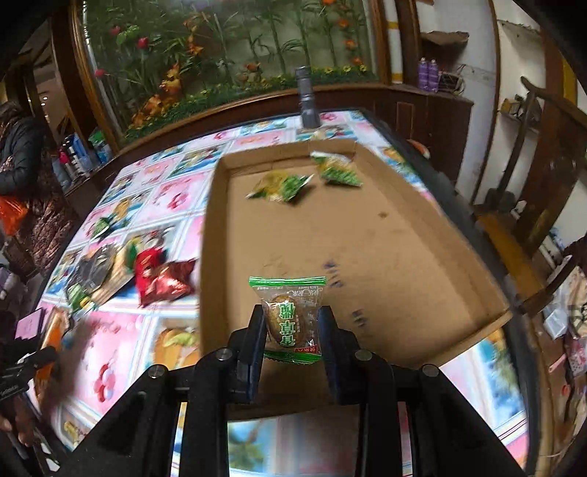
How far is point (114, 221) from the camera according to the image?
1.213 feet

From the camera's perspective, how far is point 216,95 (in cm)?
105.0

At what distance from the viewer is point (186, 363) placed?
0.535 feet

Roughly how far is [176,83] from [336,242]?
4.599 feet

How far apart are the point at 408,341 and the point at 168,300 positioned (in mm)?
218

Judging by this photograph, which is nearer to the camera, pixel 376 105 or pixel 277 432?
pixel 277 432

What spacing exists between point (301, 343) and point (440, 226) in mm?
158

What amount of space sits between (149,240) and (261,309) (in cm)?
26.5

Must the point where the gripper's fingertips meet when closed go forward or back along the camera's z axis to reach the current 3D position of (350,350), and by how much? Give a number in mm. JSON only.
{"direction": "back", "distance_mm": 48}

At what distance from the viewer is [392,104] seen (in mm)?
1039

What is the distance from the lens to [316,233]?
213 millimetres

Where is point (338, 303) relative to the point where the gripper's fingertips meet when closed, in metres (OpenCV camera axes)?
(0.035, 0.001, 0.034)

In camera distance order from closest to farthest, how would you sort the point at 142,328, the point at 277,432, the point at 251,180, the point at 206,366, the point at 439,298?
the point at 206,366 → the point at 277,432 → the point at 439,298 → the point at 142,328 → the point at 251,180

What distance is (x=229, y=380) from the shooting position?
0.223 ft

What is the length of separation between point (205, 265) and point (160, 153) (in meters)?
0.610

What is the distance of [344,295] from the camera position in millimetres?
167

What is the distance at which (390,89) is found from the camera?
0.972m

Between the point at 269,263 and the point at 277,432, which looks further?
the point at 269,263

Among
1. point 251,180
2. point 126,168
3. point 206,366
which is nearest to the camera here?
point 206,366

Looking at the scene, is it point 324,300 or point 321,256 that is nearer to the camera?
point 324,300

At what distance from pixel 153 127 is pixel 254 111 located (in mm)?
666

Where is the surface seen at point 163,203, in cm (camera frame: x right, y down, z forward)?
(-22.8, -8.9, 35.4)

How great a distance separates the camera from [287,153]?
0.943 ft

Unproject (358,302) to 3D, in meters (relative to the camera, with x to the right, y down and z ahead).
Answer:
(0.052, 0.037, 0.161)

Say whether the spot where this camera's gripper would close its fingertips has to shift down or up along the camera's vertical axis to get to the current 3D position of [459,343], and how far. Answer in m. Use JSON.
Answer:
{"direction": "down", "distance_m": 0.029}

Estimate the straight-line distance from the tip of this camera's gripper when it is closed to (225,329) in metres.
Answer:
0.057

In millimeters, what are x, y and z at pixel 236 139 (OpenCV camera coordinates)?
(-131, -278, 493)
